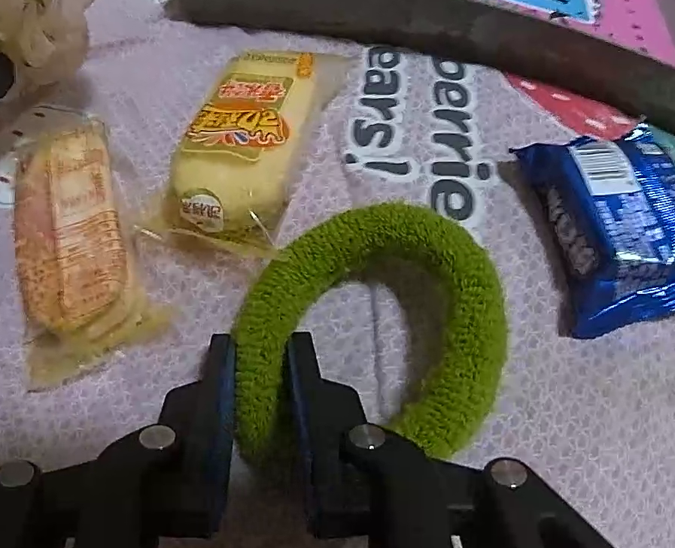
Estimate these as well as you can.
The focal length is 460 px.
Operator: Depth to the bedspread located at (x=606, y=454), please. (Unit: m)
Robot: Approximately 0.111 m
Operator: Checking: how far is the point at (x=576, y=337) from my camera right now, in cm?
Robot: Approximately 13.0 cm
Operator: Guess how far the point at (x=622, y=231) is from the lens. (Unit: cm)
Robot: Approximately 12.3 cm
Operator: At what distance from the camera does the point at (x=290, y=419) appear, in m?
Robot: Approximately 0.113 m
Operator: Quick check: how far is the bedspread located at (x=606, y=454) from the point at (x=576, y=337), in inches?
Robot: Approximately 1.5 in
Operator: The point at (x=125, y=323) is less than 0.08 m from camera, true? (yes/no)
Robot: No
